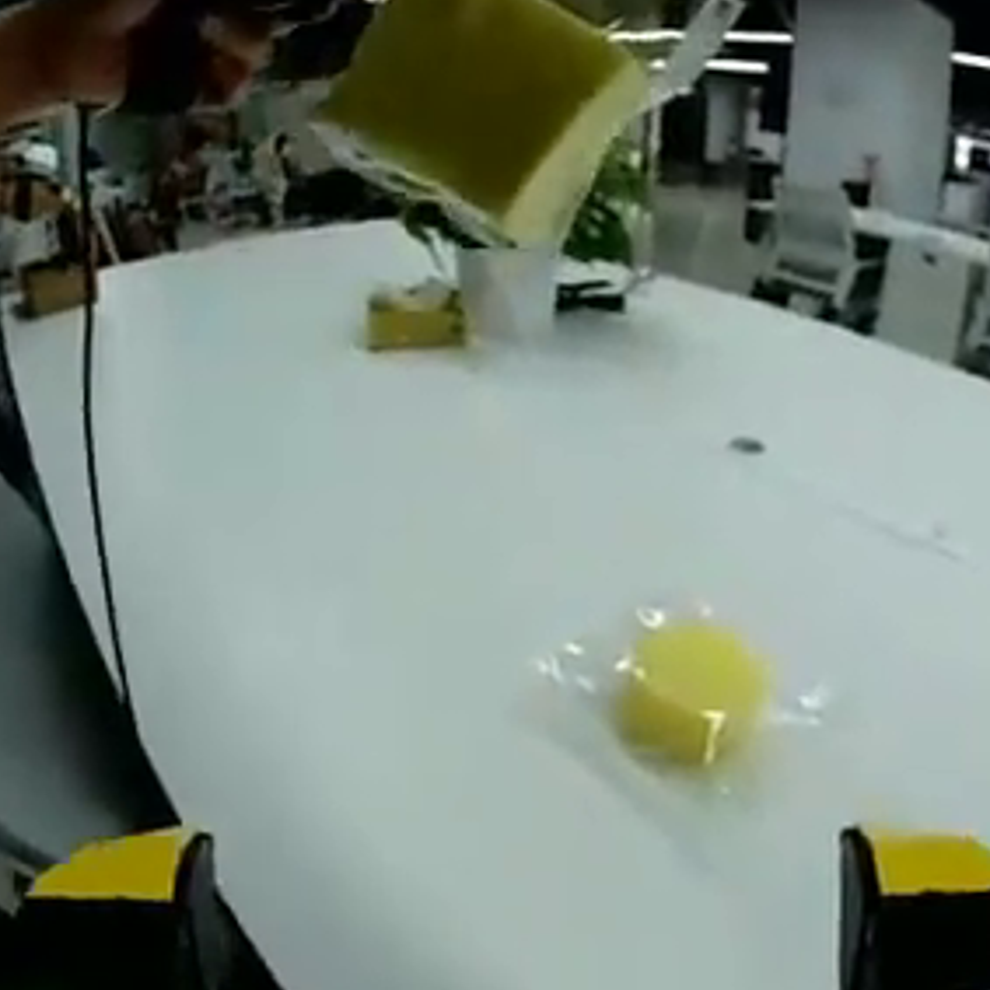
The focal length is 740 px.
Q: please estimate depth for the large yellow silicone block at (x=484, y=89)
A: Roughly 19.4cm.
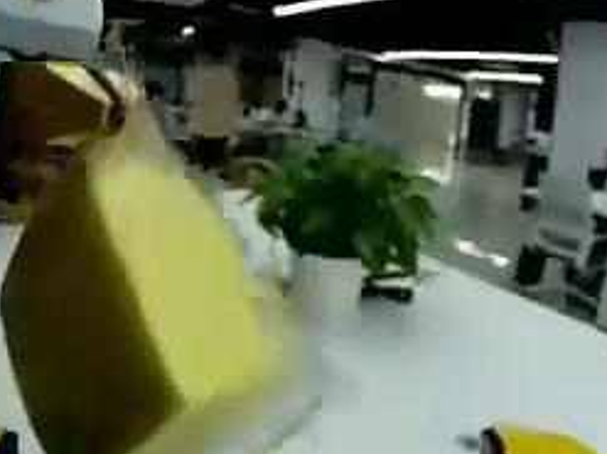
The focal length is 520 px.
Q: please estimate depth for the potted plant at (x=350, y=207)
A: Roughly 88.6cm.
